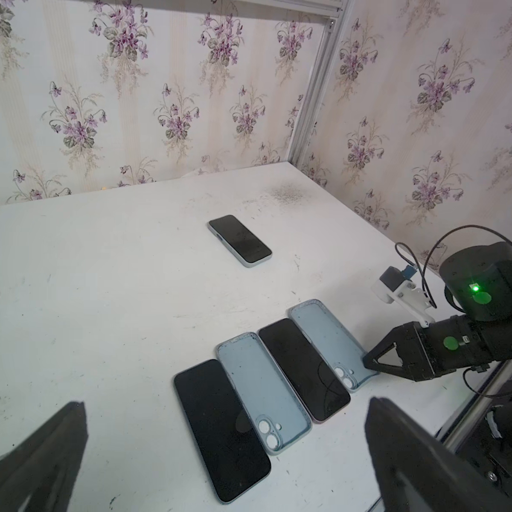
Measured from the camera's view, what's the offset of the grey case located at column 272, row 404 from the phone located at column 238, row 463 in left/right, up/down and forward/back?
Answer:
0.048 m right, 0.036 m up, 0.057 m forward.
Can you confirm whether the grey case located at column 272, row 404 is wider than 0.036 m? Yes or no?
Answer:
Yes.
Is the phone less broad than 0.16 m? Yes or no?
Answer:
Yes.
